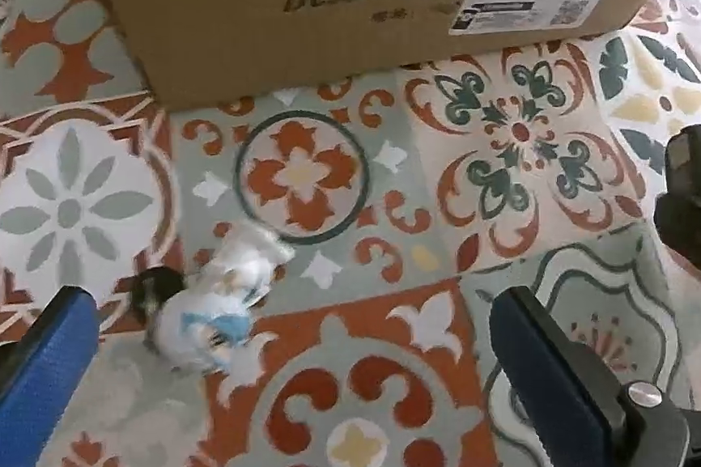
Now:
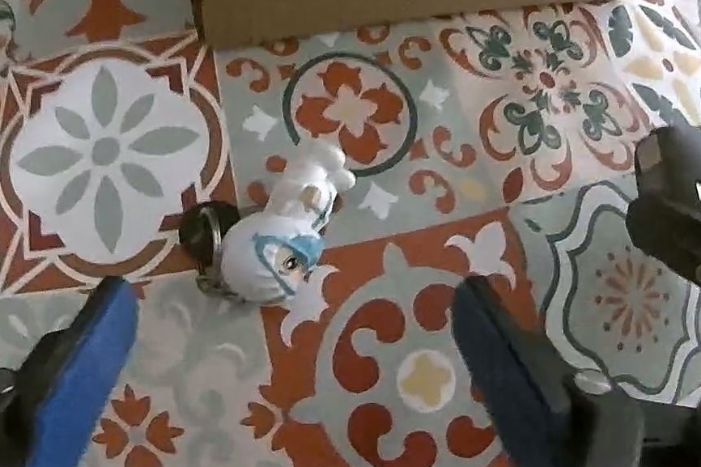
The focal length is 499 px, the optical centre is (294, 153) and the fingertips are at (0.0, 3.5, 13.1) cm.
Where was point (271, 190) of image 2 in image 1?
[207, 264]
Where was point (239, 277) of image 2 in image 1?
[171, 349]
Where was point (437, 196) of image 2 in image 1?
[383, 265]
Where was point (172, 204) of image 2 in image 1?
[125, 267]
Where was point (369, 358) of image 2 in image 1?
[301, 423]
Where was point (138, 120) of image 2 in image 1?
[99, 183]
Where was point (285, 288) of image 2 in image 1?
[212, 362]
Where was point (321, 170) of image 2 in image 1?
[251, 249]
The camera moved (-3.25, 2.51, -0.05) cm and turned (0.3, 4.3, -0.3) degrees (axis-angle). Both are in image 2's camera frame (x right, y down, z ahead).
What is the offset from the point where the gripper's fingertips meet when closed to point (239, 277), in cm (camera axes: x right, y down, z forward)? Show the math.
Same point in image 1: (171, 349)
Lens distortion: too large to triangulate
Depth by eye: about 13.5 cm
Right of the camera = (x - centre x) * depth / focal length = (239 - 294) * 13.5 / 499 = -1.5 cm
Down from the camera = (y - centre y) * depth / focal length = (277 - 153) * 13.5 / 499 = 3.4 cm
Offset = (right, down, depth) - fingertips = (-1.5, 3.4, 13.5) - (0.0, 3.5, 13.1) = (-1.5, -0.1, 0.4) cm
Would the fingertips close on that exact spot? yes
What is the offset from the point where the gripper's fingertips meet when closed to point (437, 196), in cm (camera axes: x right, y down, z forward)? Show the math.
Same point in image 1: (383, 265)
Lens distortion: small
Corrected for the turn = (383, 265) rotated by (-0.3, -4.3, 0.3) degrees = (344, 267)
Shift in x = 344 - 437 = -93 px
Pixels from centre = 344 - 294 = 50 px
Depth = (focal length * move right - pixels from centre * move ahead) / shift = (499 * (-3.25) - 50 * (-0.05)) / (-93) = (-1621.75 - (-2.5)) / (-93) = -1619.25 / (-93) = 17.4 cm
Right of the camera: about 5.2 cm
Down from the camera: about 1.6 cm
Offset = (right, down, depth) - fingertips = (5.2, 1.6, 17.4) - (0.0, 3.5, 13.1) = (5.2, -1.9, 4.3) cm
Would the fingertips close on that exact spot? no
